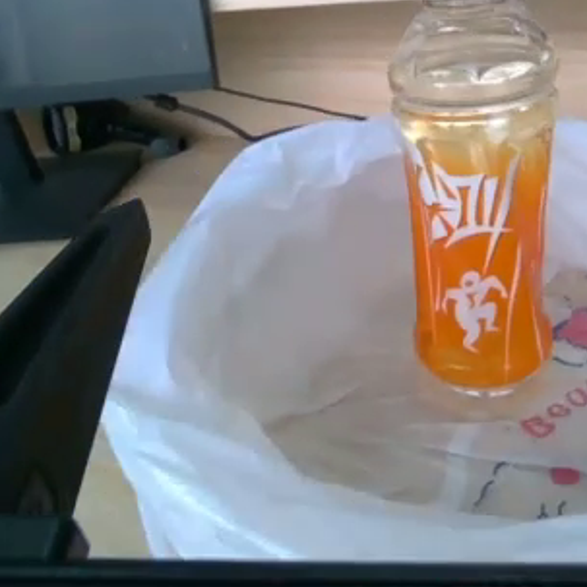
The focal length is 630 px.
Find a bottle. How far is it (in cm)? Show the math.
Location: (473, 68)
Endpoints: (405, 145), (549, 145)
Size in the image = 549 - 405 = 144 px
Physical size: about 6.1 cm
Depth = focal length * physical size / size in the image = 630 * 6.1 / 144 = 26.7 cm
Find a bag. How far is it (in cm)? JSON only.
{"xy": [330, 489], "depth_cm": 24.8}
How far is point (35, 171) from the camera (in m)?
0.66
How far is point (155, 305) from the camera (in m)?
0.24
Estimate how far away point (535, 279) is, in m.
0.30
